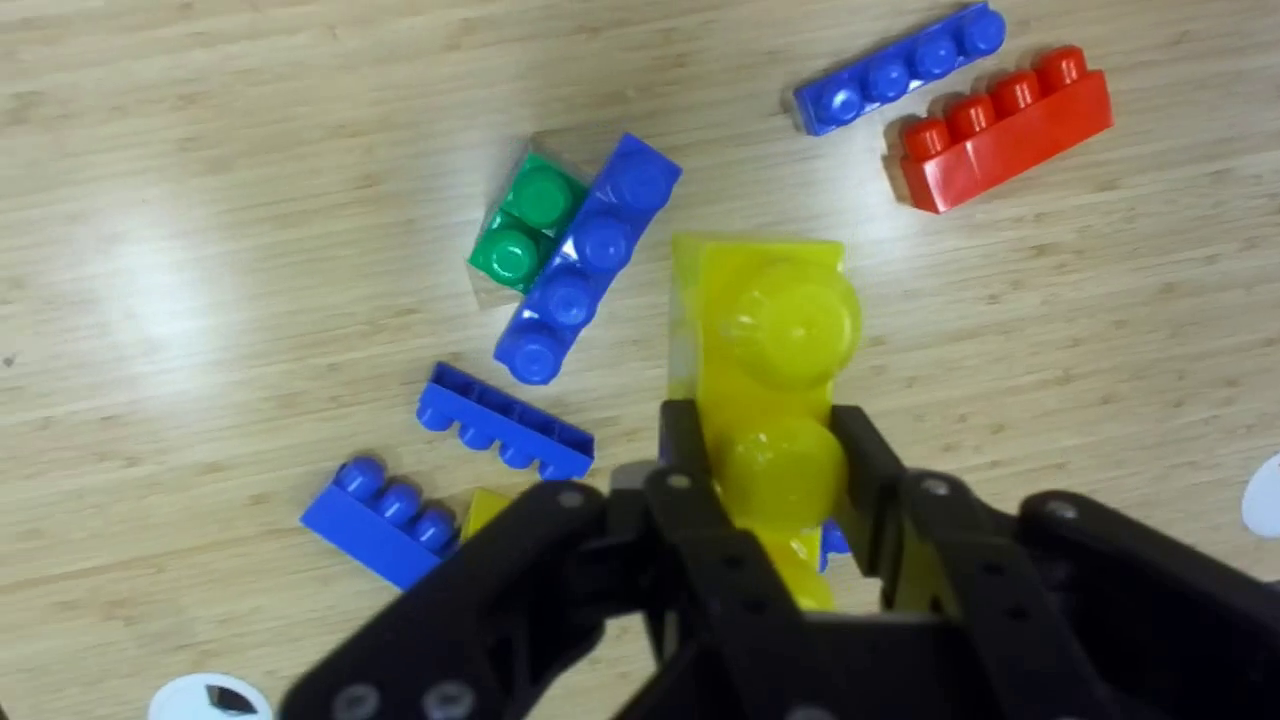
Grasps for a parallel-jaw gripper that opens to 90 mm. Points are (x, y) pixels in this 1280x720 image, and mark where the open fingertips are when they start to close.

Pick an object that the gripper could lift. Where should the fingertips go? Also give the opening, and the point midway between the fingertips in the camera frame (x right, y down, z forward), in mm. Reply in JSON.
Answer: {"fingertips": [[486, 187], [615, 298]], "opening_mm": 82, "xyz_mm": [-42, -58, 357]}

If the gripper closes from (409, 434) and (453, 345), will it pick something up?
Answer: No

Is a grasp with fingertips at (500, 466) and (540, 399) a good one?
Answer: Yes

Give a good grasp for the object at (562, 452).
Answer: [[486, 459], [524, 390]]

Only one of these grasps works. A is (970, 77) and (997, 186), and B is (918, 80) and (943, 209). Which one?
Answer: A

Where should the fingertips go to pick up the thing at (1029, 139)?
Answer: [[995, 54], [1012, 185]]

